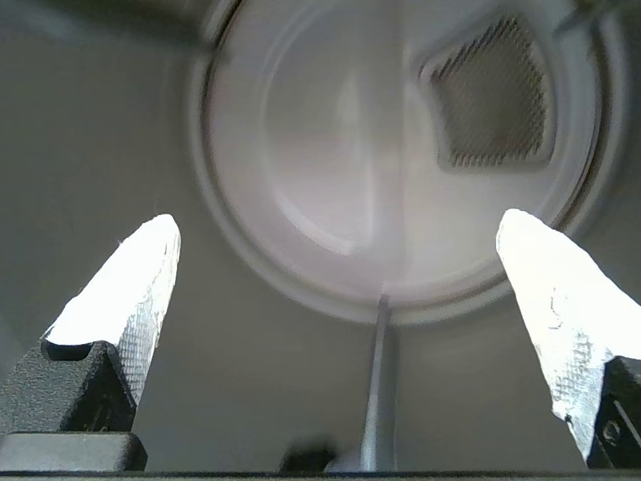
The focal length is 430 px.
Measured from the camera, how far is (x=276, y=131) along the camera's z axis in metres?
0.688

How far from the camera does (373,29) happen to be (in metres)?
0.599

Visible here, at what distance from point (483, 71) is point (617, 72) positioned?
0.482 feet

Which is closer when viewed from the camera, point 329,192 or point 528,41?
point 528,41

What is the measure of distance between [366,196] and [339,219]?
59 mm

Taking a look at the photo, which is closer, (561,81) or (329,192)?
(561,81)

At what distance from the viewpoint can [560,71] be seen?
20.94 inches

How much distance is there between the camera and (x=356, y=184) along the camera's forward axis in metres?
0.678

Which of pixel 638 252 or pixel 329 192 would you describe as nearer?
pixel 638 252

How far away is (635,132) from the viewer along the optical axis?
1.649 feet

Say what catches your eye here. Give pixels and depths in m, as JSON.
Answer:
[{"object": "drum back wall", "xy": [355, 153], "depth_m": 0.666}]

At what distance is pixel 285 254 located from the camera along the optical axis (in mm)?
721

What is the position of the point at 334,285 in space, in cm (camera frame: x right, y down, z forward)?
(2.2, 7.3, 71.0)

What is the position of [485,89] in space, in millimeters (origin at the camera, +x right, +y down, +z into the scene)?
(216, -199, 580)

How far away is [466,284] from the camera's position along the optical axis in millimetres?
679

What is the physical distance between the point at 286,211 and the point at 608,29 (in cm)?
47.4

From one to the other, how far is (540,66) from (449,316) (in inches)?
14.30

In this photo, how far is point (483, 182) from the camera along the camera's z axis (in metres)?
0.637
